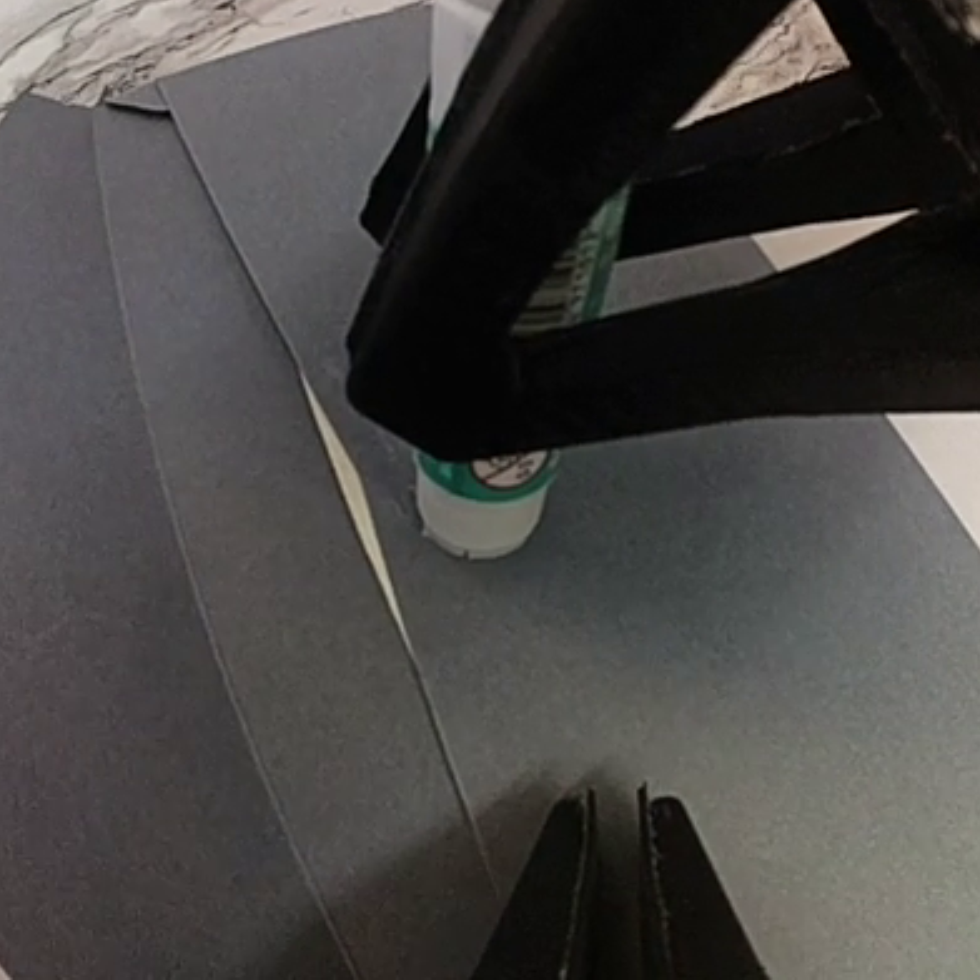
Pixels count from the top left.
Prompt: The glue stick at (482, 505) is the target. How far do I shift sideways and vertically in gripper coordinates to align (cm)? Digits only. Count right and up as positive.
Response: -1.7, 3.1

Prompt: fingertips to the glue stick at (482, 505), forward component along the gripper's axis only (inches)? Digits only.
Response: 1.1

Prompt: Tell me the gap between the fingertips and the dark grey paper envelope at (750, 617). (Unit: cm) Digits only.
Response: 3.6

